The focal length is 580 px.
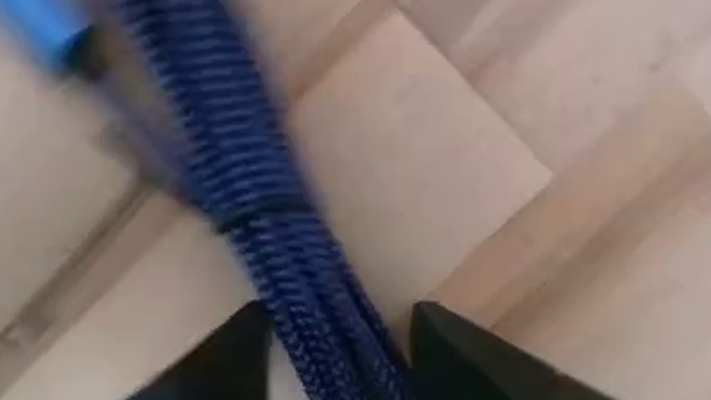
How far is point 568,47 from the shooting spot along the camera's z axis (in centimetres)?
10.3

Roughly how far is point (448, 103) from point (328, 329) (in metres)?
0.044

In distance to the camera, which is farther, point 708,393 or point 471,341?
point 708,393

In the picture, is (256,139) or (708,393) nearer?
(256,139)

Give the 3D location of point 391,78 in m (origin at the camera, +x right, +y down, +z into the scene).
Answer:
(0.006, -0.021, 0.101)

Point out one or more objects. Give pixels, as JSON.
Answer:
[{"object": "blue braided cable", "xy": [332, 348]}]

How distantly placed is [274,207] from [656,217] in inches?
2.67

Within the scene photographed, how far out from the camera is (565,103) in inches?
4.10

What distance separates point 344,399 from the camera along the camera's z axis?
0.101 meters

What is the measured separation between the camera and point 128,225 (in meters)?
0.102

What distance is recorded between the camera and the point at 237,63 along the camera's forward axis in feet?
0.308

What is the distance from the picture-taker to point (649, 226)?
4.28 inches

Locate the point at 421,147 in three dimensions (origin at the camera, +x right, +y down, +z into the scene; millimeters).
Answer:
(11, -9, 103)

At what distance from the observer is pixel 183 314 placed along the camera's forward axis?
10.5cm

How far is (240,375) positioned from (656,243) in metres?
0.079

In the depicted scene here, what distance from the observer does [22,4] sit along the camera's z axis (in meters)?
0.092

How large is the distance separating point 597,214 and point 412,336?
0.129 ft
